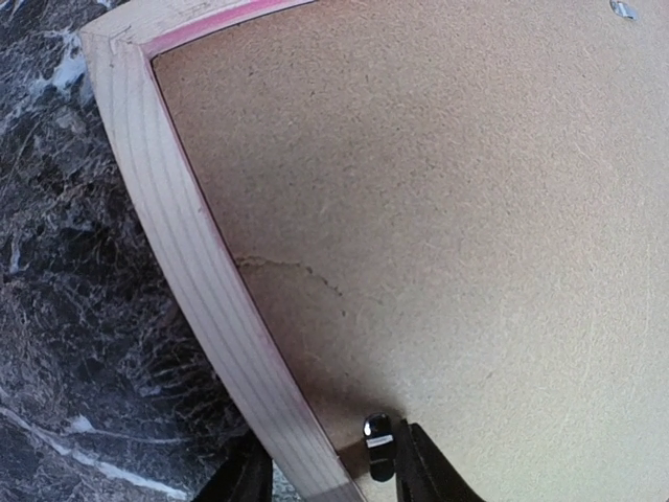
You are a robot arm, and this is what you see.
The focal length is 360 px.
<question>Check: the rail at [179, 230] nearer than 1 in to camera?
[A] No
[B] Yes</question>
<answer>[A] No</answer>
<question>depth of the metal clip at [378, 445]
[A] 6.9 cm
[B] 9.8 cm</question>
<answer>[B] 9.8 cm</answer>
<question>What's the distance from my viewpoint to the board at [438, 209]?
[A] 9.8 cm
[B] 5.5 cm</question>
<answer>[A] 9.8 cm</answer>
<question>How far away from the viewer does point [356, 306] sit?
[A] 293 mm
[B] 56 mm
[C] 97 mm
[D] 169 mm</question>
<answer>[C] 97 mm</answer>
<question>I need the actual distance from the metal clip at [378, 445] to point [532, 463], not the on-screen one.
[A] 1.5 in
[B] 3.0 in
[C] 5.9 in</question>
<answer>[B] 3.0 in</answer>
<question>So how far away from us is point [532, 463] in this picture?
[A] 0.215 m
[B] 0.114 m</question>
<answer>[B] 0.114 m</answer>
